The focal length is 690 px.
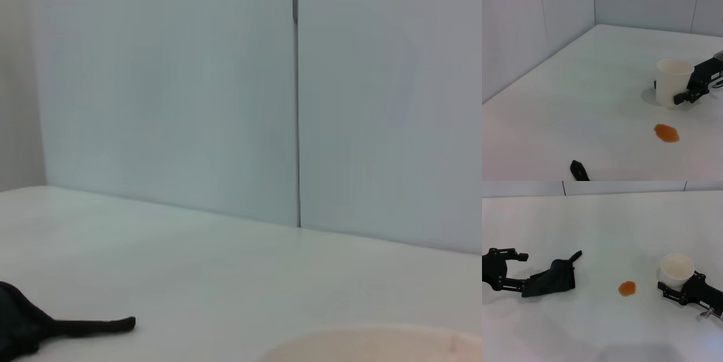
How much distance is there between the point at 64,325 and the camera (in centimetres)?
38.3

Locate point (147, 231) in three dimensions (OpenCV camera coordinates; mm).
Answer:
(-82, 44, 607)

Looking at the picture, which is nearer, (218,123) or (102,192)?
(218,123)

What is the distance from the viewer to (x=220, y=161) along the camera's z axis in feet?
2.117

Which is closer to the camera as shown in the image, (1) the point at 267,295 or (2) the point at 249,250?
(1) the point at 267,295

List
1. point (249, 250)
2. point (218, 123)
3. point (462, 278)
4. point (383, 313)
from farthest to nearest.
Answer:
1. point (218, 123)
2. point (249, 250)
3. point (462, 278)
4. point (383, 313)

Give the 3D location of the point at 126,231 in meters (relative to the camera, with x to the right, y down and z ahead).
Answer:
(-0.101, 0.045, 0.609)

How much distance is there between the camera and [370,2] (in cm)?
51.7

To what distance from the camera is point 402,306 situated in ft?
1.376

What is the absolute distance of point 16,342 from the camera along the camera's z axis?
0.361 meters

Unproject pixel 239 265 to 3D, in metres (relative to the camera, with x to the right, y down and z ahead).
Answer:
(-0.001, 0.062, 0.504)

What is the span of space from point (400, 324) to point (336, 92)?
217 millimetres

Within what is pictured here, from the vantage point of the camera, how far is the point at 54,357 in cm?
36.1

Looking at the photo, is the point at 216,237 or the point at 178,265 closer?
the point at 178,265

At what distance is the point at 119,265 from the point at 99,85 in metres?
0.283

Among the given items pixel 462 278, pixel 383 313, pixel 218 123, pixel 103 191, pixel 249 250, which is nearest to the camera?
pixel 383 313

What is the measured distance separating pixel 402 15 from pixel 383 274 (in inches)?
7.24

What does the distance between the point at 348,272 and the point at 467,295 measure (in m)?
0.081

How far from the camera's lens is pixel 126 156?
729 millimetres

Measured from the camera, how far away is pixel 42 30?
2.548 ft

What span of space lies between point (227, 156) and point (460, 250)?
0.731 feet

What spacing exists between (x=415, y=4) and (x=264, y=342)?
0.266 meters

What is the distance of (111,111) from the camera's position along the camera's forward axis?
28.70 inches
